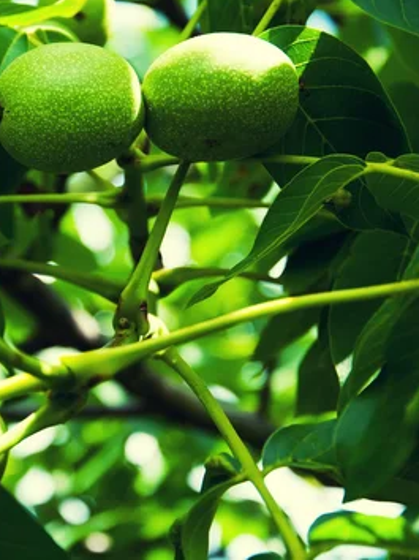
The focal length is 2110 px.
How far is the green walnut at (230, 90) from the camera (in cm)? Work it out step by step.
Opposite edges: (142, 93), (299, 93)
Actual size ~ 4.6 cm
Apparent size = 299 - 142 = 157 px
Depth = focal length * actual size / apparent size = 2110 * 4.6 / 157 = 61.8 cm
